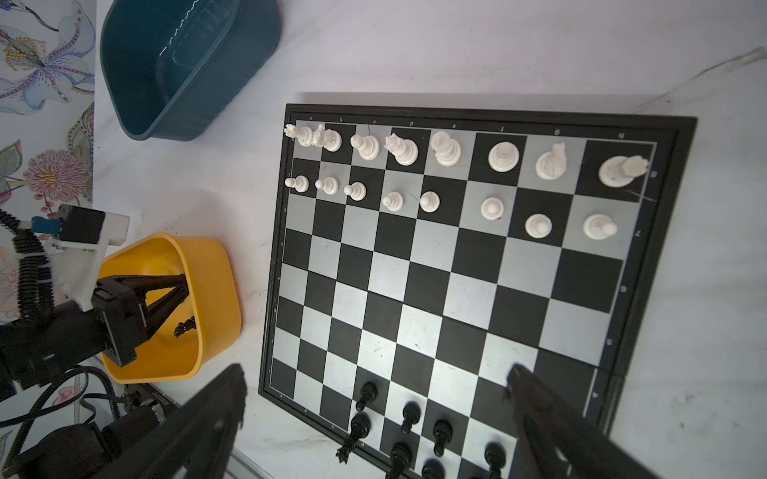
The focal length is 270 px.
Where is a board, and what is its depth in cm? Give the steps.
Pixel: (456, 290)
Endpoints: (270, 271), (644, 306)
Apparent size = √((644 − 270)² + (306 − 271)²) = 376 px
True size ≈ 31.9 cm
Distance = focal length × true size / apparent size = 270 × 31.9 / 376 = 22.9 cm
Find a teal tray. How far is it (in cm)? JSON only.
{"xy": [187, 62], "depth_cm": 37.9}
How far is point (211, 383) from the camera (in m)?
0.081
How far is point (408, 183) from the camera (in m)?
0.233
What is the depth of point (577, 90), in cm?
19.8
